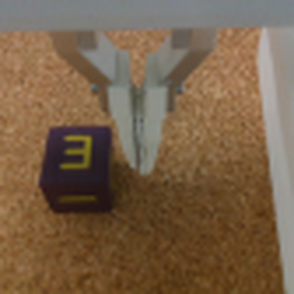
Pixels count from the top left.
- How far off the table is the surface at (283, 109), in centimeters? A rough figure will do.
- Its height is 9 cm.
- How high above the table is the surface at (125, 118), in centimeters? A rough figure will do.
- Its height is 7 cm.
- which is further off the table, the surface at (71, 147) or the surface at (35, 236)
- It's the surface at (71, 147).
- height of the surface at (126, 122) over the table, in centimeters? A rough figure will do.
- It's 7 cm up.
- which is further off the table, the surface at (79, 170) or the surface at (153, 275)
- The surface at (79, 170) is higher.
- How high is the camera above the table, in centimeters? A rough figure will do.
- It's 19 cm up.
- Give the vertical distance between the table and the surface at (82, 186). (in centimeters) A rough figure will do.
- Its height is 3 cm.
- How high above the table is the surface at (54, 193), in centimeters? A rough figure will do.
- It's 2 cm up.
